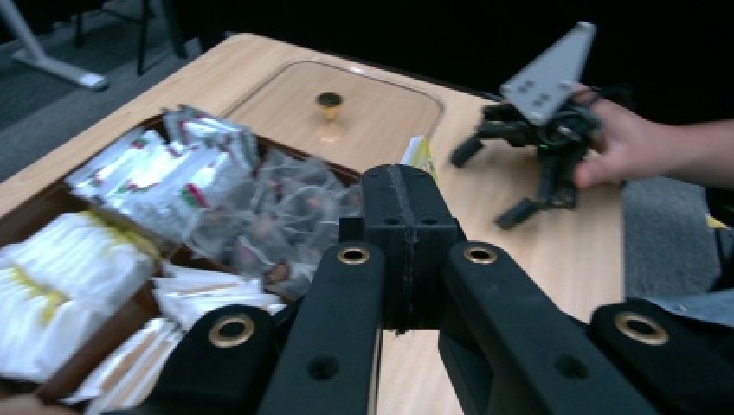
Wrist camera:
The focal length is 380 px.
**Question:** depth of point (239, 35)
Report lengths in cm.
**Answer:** Somewhere near 61.2 centimetres.

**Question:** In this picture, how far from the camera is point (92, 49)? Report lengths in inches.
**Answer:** I'd estimate 72.2 inches.

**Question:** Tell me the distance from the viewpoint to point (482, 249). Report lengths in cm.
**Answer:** The camera is 8.2 centimetres from point (482, 249).

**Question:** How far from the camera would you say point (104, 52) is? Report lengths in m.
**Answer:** About 1.822 metres.

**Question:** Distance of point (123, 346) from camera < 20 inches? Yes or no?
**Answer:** yes

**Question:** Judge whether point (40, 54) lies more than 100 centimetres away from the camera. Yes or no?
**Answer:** yes

